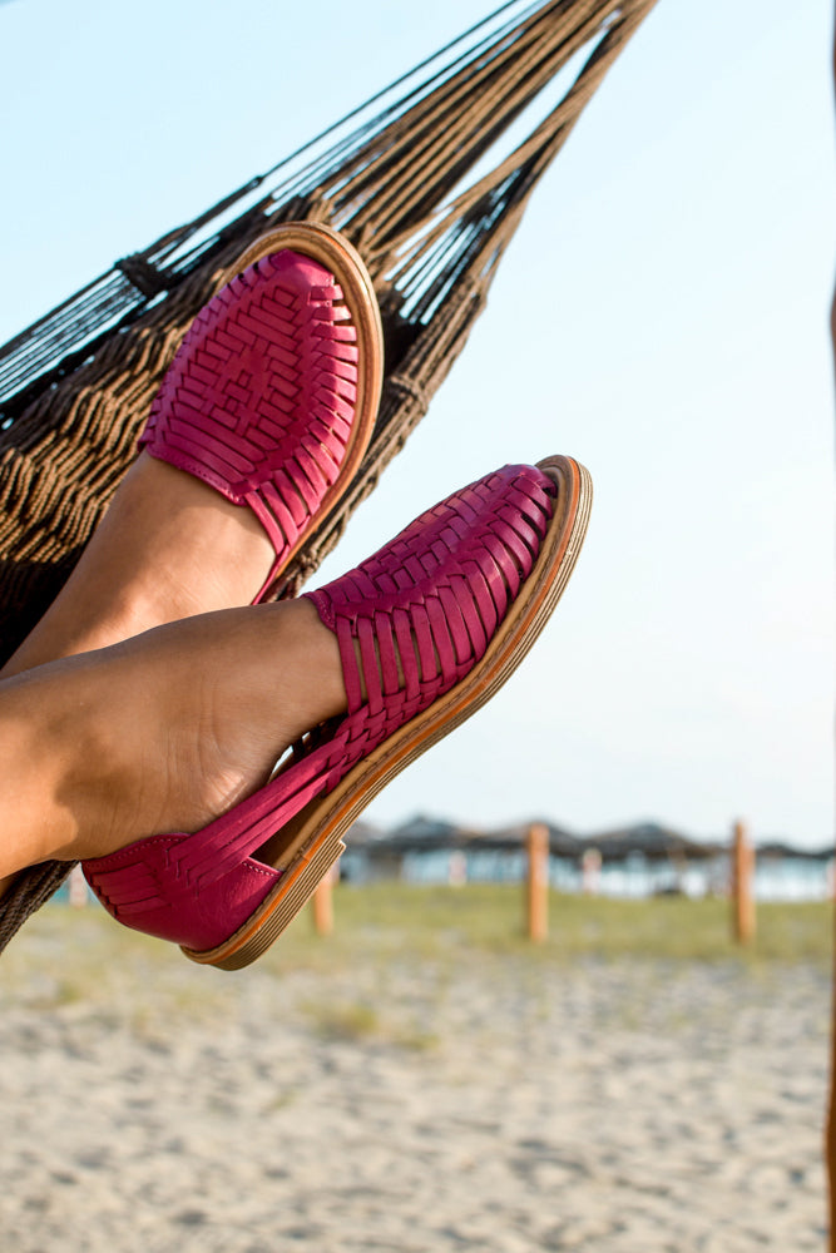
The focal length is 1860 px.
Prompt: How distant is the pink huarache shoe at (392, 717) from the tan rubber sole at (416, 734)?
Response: 1.3 cm

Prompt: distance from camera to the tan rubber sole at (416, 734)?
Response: 71.1 cm

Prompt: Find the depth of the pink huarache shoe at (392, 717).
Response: 70.6 cm

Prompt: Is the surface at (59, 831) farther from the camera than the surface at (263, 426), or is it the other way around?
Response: the surface at (263, 426)

